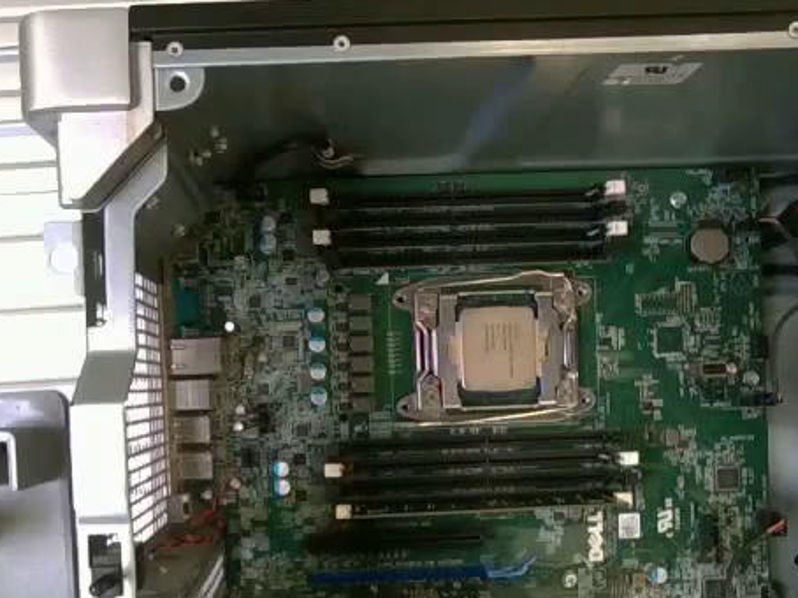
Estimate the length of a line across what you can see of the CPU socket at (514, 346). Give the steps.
Real size ≈ 8.3 cm
Edges: (415, 350), (577, 345)
Size in the image = √((577 − 415)² + (350 − 345)²) = 162 px
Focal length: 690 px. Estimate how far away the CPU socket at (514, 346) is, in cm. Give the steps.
Depth = focal length × real size ÷ size in the image = 690 × 8.3 ÷ 162 = 35.4 cm
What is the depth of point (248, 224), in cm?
35.8
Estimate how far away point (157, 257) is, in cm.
29.8
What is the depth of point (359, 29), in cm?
22.1
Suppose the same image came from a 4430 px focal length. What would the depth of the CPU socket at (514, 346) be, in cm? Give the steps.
Depth = focal length × real size ÷ size in the image = 4430 × 8.3 ÷ 162 = 227.0 cm
